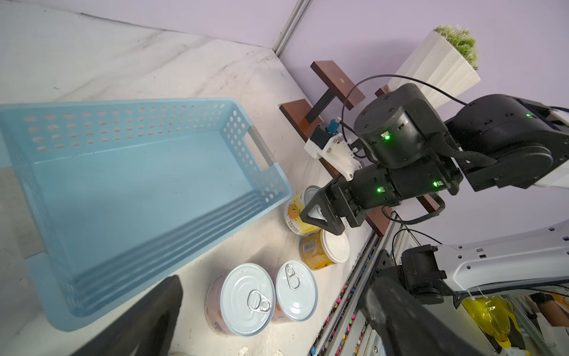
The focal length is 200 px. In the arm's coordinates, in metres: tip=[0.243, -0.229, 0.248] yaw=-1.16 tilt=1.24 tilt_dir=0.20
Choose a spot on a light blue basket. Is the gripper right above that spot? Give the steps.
Light blue basket: pixel (145, 181)
Going straight down, the gripper lands at: (180, 331)
Gap right in the image ≈ -0.105 m
Gap up in the image ≈ 0.167 m
Image right, in the arm's axes = (cos(yaw), sin(yaw)) = (cos(-1.16), sin(-1.16)) = (0.399, -0.917)
Image up, in the arm's axes = (-sin(yaw), cos(yaw)) = (0.917, 0.399)
Move = gap right × image right + gap up × image up = -0.105 × (0.399, -0.917) + 0.167 × (0.917, 0.399) = (0.111, 0.163) m
New position = tip + move = (0.243, -0.229) + (0.111, 0.163) = (0.354, -0.066) m
Length of the move = √(0.111² + 0.163²) = 0.197 m
Lined up (within 0.02 m)? 0.197 ≥ 0.02, so no
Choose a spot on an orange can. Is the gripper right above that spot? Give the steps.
Orange can: pixel (324, 247)
Going straight down, the gripper lands at: (180, 331)
Gap right in the image ≈ 0.194 m
Gap up in the image ≈ 0.114 m
Image right, in the arm's axes = (cos(yaw), sin(yaw)) = (cos(-1.16), sin(-1.16)) = (0.399, -0.917)
Image up, in the arm's axes = (-sin(yaw), cos(yaw)) = (0.917, 0.399)
Move = gap right × image right + gap up × image up = 0.194 × (0.399, -0.917) + 0.114 × (0.917, 0.399) = (0.182, -0.132) m
New position = tip + move = (0.243, -0.229) + (0.182, -0.132) = (0.425, -0.361) m
Length of the move = √(0.182² + (-0.132)²) = 0.225 m
Lined up (within 0.02 m)? 0.225 ≥ 0.02, so no
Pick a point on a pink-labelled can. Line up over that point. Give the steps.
Pink-labelled can: pixel (293, 277)
Going straight down, the gripper lands at: (180, 331)
Gap right in the image ≈ 0.131 m
Gap up in the image ≈ 0.062 m
Image right, in the arm's axes = (cos(yaw), sin(yaw)) = (cos(-1.16), sin(-1.16)) = (0.399, -0.917)
Image up, in the arm's axes = (-sin(yaw), cos(yaw)) = (0.917, 0.399)
Move = gap right × image right + gap up × image up = 0.131 × (0.399, -0.917) + 0.062 × (0.917, 0.399) = (0.109, -0.095) m
New position = tip + move = (0.243, -0.229) + (0.109, -0.095) = (0.352, -0.324) m
Length of the move = √(0.109² + (-0.095)²) = 0.145 m
Lined up to begin with (within 0.02 m)? 0.145 ≥ 0.02, so no
